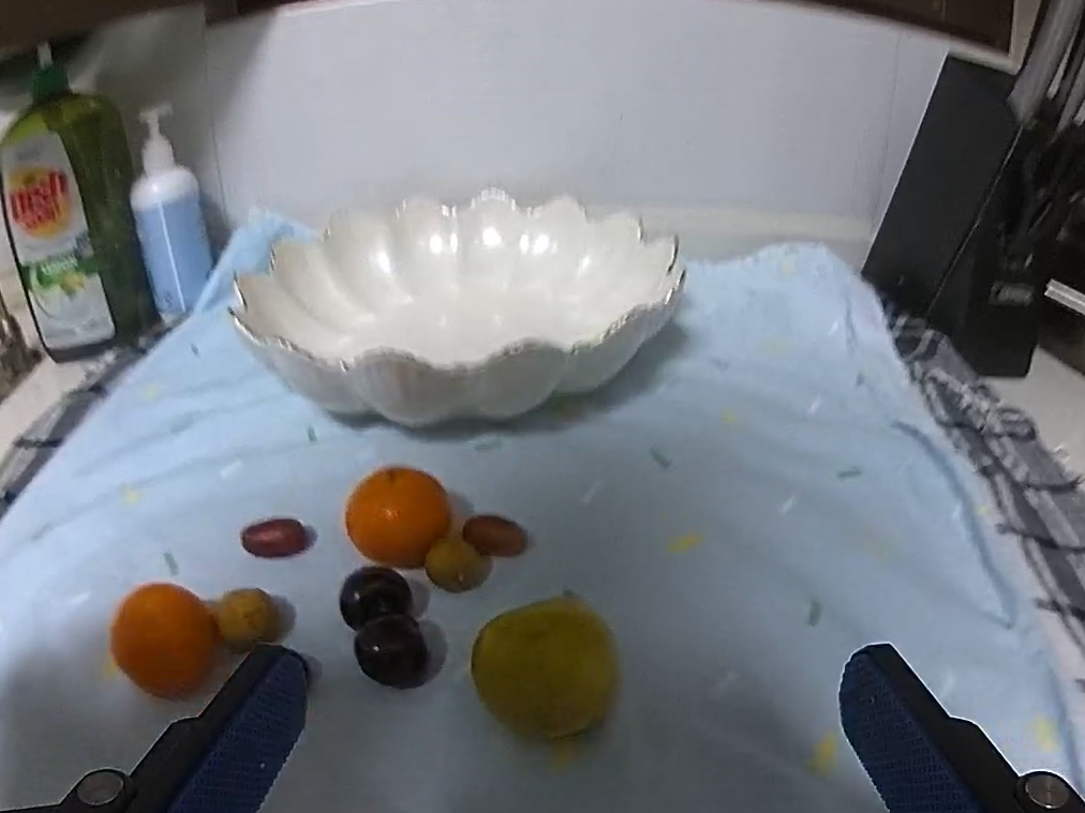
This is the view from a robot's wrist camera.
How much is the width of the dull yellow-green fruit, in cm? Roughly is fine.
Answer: ~5 centimetres.
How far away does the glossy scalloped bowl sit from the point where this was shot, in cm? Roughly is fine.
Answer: ~46 centimetres.
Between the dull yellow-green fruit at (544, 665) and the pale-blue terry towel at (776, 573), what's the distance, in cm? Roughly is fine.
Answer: ~12 centimetres.
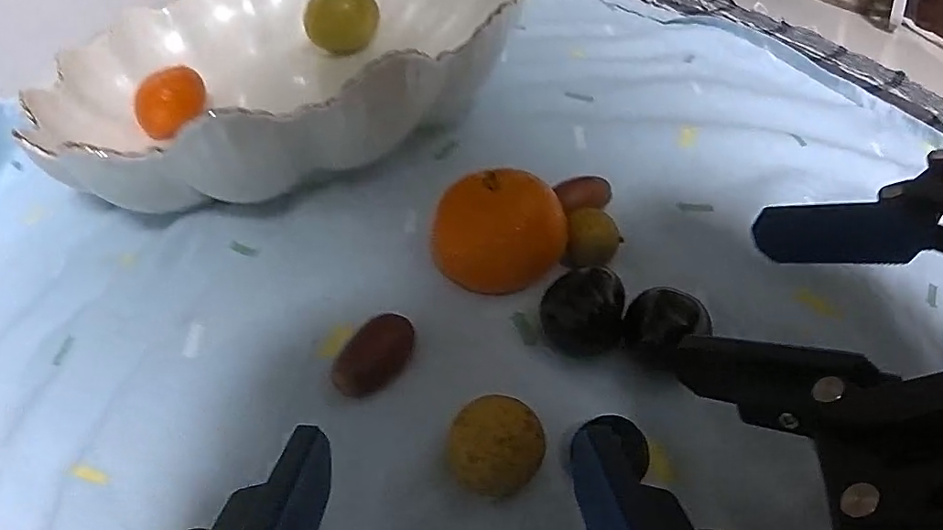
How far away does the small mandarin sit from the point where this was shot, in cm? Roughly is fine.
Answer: ~27 centimetres.
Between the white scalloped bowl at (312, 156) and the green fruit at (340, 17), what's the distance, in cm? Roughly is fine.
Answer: ~16 centimetres.
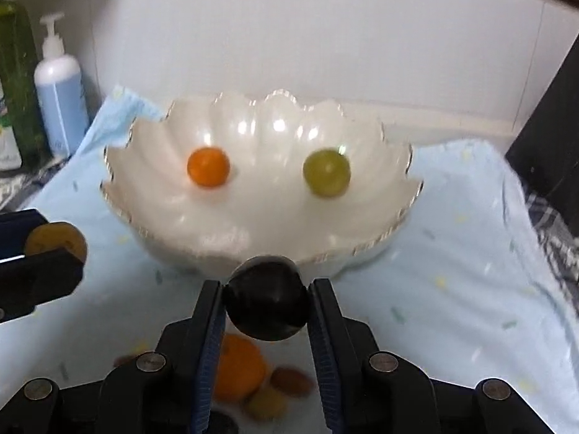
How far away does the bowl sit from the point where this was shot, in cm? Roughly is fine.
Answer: ~36 centimetres.
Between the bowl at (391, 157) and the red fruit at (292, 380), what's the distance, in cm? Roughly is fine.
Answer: ~23 centimetres.
